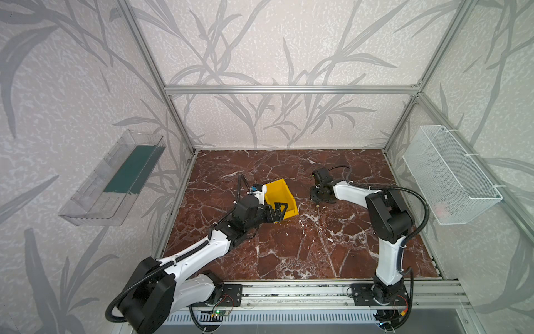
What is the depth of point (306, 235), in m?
0.90
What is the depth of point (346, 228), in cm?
92.8
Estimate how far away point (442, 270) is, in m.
0.86
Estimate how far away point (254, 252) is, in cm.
85.7
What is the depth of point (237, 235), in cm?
60.6
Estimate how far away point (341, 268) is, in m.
0.82
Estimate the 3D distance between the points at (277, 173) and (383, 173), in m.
0.58
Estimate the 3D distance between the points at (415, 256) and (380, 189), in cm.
48.9
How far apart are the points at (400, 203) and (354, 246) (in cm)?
40.0
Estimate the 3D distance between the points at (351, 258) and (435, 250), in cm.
39.8
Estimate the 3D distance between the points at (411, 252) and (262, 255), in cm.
62.7
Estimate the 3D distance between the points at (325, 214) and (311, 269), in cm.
25.9
